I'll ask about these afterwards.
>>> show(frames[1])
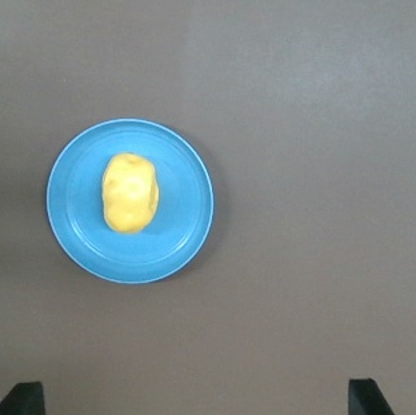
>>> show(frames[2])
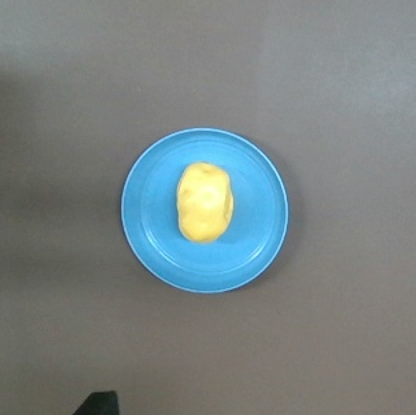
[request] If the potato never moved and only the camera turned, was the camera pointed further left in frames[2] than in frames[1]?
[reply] yes
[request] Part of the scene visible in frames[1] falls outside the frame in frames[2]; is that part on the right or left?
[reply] right
